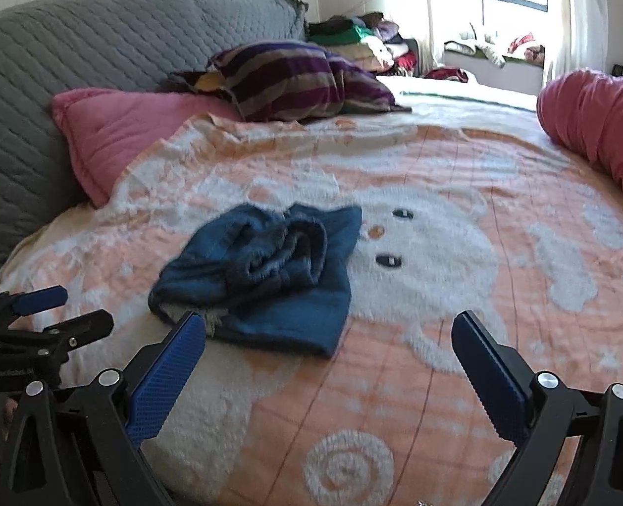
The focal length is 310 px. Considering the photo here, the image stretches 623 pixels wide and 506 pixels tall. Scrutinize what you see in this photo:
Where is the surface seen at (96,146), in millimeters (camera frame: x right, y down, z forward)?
(-475, -221, 515)

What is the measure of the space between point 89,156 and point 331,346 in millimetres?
634

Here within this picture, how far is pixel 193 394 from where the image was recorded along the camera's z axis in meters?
0.227

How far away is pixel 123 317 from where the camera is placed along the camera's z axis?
0.295 meters

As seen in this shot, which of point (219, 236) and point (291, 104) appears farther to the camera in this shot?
point (291, 104)

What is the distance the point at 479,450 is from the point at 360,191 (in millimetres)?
416

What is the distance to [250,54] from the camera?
70.2 cm

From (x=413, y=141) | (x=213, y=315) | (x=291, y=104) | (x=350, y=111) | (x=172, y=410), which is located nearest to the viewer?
(x=172, y=410)

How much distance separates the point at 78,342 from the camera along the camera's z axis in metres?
0.139

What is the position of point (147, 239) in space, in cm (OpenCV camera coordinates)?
(-25.3, -1.7, 42.2)

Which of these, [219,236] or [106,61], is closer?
[219,236]

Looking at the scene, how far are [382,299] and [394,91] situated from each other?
1.185m

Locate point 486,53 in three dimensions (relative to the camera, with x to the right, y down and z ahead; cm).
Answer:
(157.0, -178.3, 198.0)

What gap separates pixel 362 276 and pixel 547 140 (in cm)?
80.9

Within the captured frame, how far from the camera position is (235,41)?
1046 millimetres

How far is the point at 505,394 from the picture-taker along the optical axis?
6.6 centimetres

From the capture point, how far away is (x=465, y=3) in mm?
2021

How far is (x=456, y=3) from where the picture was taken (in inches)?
80.77

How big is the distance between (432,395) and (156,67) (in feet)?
3.386

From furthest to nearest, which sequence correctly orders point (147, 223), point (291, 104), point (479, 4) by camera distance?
point (479, 4) → point (291, 104) → point (147, 223)

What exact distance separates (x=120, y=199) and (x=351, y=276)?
17.93 inches

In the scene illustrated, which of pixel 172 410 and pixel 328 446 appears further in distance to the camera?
pixel 172 410

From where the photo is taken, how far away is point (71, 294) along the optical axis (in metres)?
0.312
